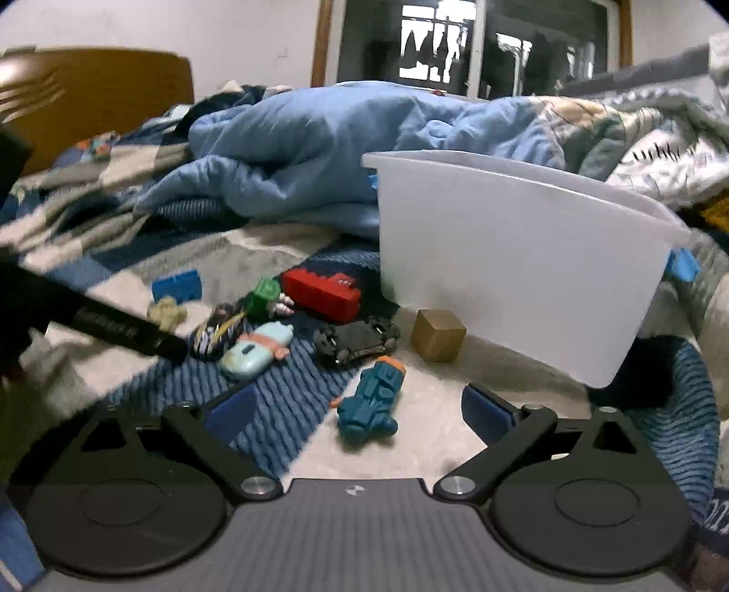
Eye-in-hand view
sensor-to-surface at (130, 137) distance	65.7 cm
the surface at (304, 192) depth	40.3 cm
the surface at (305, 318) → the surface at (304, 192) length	19.1 cm
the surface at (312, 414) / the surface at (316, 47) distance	262.1 cm
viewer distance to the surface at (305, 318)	28.8 cm
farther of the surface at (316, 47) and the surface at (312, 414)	the surface at (316, 47)
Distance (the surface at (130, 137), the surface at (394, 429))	93.4 cm
